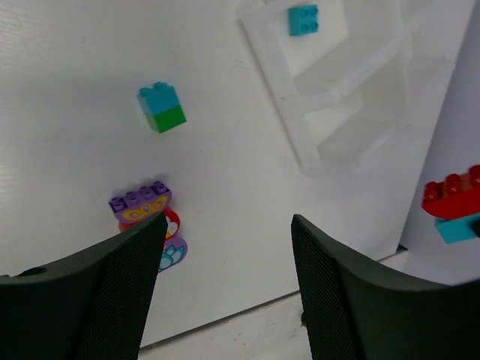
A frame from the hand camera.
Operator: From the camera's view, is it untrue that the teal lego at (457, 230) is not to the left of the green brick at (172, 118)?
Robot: No.
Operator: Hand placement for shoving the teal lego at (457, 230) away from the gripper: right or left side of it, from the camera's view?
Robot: Left.
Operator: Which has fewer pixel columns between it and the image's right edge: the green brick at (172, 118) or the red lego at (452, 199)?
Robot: The red lego.
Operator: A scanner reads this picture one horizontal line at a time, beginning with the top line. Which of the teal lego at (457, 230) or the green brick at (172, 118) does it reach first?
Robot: The green brick.
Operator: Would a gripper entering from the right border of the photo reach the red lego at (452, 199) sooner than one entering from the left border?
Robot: Yes.
